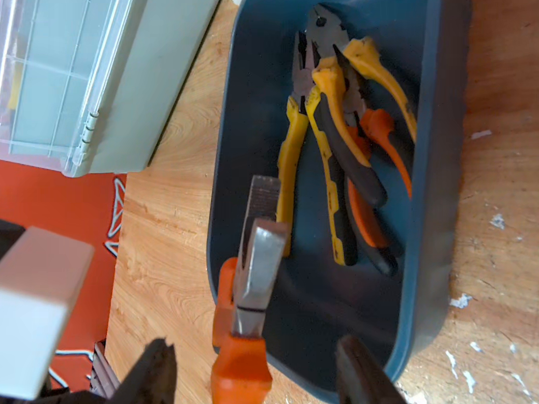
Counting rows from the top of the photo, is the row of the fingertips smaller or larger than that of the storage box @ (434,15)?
larger

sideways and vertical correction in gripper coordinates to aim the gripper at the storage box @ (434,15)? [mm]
76 mm right, then 72 mm up

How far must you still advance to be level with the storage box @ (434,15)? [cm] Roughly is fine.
about 10 cm

